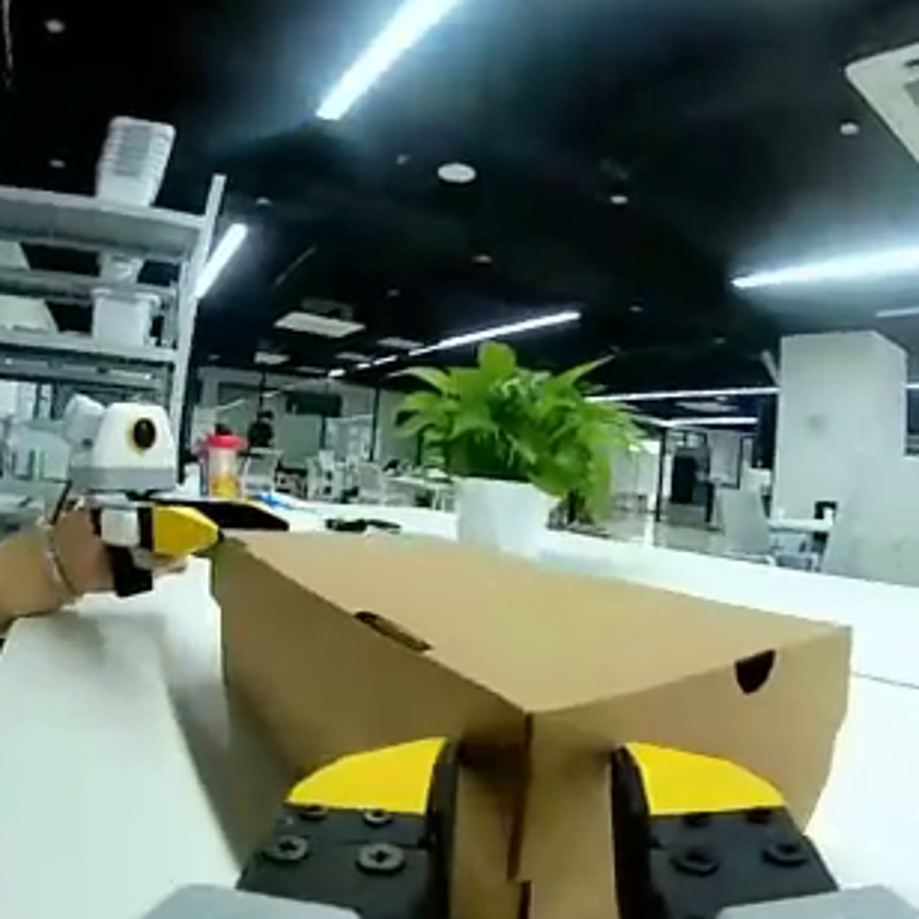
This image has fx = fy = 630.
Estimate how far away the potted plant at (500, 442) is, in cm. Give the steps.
Real size: about 24.5 cm
Edge pixels: (448, 471), (592, 393)
Size in pixels = sqrt((592 - 448)^2 + (471 - 393)^2) = 164 px
Depth = focal length * real size / size in pixels = 630 * 24.5 / 164 = 94.1 cm
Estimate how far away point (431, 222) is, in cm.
398.0
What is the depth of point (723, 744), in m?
0.148
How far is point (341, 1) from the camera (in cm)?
196.5
